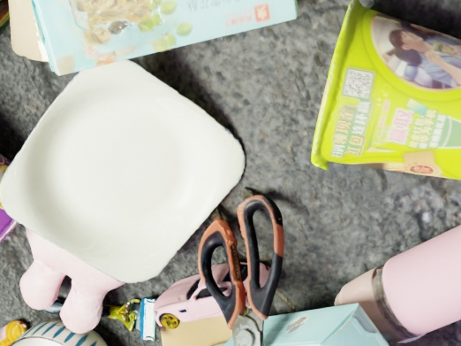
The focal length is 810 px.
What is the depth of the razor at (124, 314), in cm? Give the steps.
Edge pixels: (44, 310), (154, 311)
Real size across the line of sight ~ 11.1 cm
Apparent size = sqrt((154 - 44)**2 + (311 - 310)**2) = 110 px
Depth = focal length * real size / apparent size = 810 * 11.1 / 110 = 81.7 cm
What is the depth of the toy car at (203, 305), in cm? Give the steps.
Edge pixels: (156, 317), (268, 267)
Real size across the line of sight ~ 10.9 cm
Apparent size = sqrt((268 - 156)**2 + (317 - 267)**2) = 123 px
Depth = focal length * real size / apparent size = 810 * 10.9 / 123 = 71.8 cm
